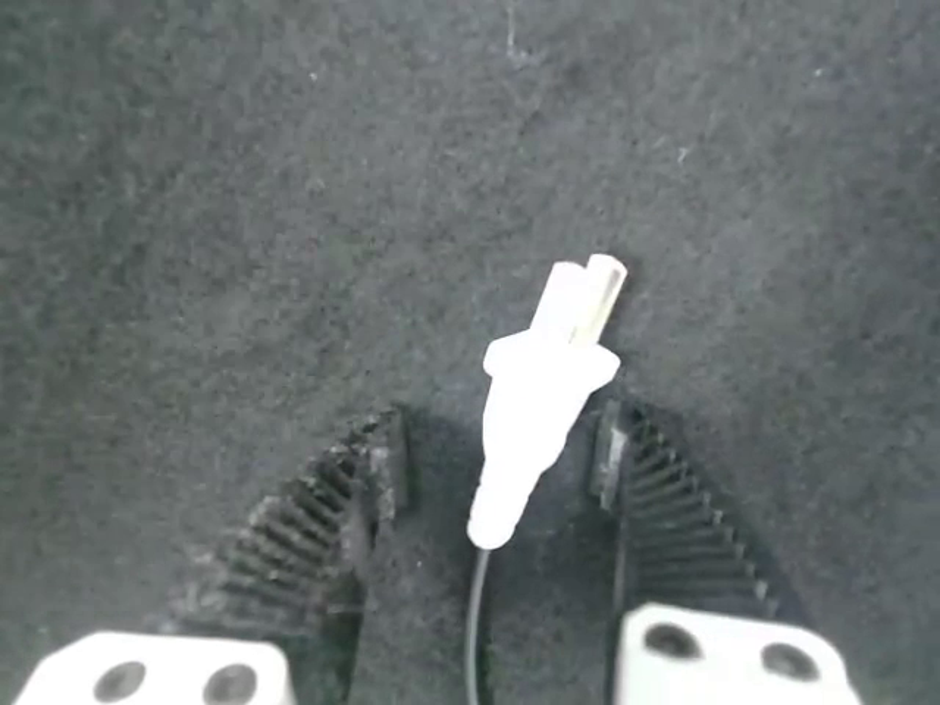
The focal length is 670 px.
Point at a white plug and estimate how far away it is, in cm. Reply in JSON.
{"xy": [547, 367], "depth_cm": 10.5}
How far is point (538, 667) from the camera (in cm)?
13.6
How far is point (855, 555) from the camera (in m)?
0.130
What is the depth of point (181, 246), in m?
0.112
